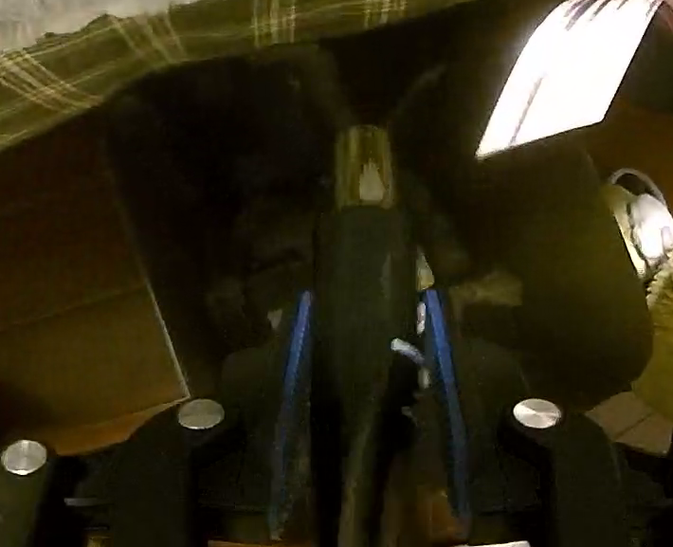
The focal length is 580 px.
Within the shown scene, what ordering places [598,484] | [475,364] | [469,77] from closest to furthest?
[598,484] → [475,364] → [469,77]

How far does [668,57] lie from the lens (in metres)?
0.10

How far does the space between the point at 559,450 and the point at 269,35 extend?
0.517ft

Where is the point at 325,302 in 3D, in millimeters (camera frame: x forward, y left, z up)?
(108, 2, -5)

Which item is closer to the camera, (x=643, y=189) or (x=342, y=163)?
(x=342, y=163)

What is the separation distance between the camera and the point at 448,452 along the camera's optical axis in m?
0.08

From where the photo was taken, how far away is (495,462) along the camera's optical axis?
0.247 ft

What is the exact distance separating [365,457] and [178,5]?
9.4 cm

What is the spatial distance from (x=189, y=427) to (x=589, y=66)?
91mm

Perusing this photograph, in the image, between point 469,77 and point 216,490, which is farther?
point 469,77

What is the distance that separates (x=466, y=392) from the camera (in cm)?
8.8

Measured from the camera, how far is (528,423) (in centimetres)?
7.8

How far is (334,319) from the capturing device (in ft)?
0.35

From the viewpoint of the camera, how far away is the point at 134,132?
211 millimetres

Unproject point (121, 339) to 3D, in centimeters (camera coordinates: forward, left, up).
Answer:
(36.7, 14.1, -4.8)

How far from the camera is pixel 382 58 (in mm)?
220

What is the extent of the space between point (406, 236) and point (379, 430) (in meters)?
0.04

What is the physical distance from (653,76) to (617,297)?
0.16 m

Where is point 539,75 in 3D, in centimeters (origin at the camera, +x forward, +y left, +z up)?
(10.0, -3.8, 3.6)

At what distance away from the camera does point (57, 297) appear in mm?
355

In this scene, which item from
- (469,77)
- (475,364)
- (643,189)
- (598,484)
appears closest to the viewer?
(598,484)

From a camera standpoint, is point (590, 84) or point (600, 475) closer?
point (600, 475)

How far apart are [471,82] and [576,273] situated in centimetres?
9.4
